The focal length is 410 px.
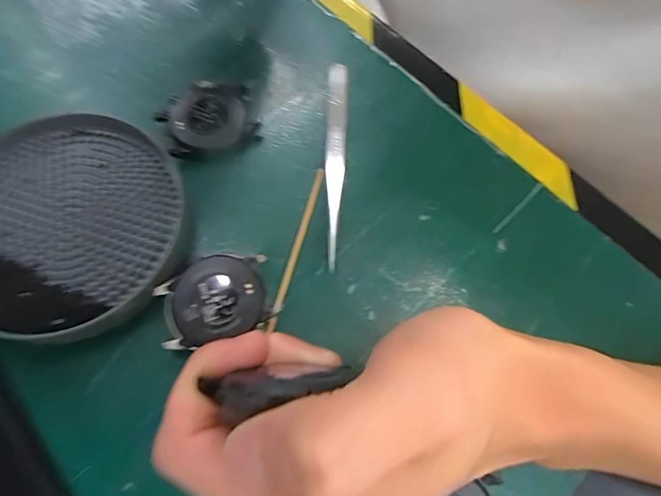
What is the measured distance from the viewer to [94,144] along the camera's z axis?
0.21m

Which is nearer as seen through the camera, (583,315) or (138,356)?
(138,356)

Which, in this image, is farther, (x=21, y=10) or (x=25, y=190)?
(x=21, y=10)

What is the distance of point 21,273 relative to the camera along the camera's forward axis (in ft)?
0.59

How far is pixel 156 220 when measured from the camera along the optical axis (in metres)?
0.20

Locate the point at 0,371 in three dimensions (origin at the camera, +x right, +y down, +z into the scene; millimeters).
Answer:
(-146, 55, 173)

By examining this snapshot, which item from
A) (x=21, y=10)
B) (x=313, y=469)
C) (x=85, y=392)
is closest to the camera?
(x=313, y=469)

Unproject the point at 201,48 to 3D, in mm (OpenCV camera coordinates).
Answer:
(-82, -127, 252)

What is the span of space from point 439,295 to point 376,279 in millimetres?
31

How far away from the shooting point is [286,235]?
206 mm

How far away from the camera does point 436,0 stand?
316 mm

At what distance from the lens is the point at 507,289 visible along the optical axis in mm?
209

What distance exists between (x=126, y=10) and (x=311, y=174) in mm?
171

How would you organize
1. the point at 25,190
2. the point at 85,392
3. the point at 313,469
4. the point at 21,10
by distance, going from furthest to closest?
the point at 21,10 > the point at 25,190 > the point at 85,392 > the point at 313,469

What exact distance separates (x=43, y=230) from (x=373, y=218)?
16.4 centimetres

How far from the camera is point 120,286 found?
0.603 feet

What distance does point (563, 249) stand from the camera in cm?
22.1

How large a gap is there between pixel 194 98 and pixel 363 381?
189mm

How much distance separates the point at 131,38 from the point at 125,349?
191mm

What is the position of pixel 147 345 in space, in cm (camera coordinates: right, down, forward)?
(-8.4, 4.4, 18.4)

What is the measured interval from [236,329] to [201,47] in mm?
184

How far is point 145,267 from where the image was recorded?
18.9 centimetres

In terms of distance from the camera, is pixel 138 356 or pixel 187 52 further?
pixel 187 52
